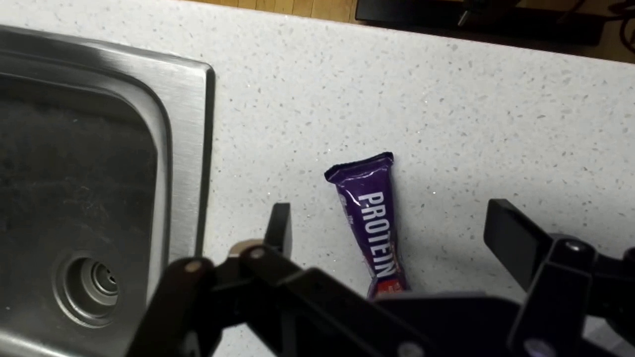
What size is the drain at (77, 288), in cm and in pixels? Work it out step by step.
Actual size ≈ 9.3 cm
Opposite edges: (54, 282), (117, 300)
Size in pixels = sqrt((117 - 54)^2 + (300 - 282)^2) = 66 px
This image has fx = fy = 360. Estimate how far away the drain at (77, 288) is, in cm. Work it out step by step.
Depth = focal length * actual size / size in pixels = 360 * 9.3 / 66 = 50.7 cm
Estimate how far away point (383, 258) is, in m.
0.243
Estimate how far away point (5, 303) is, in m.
0.536
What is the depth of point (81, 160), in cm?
46.7
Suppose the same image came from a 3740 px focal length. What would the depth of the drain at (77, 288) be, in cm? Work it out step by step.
Depth = focal length * actual size / size in pixels = 3740 * 9.3 / 66 = 527.0 cm
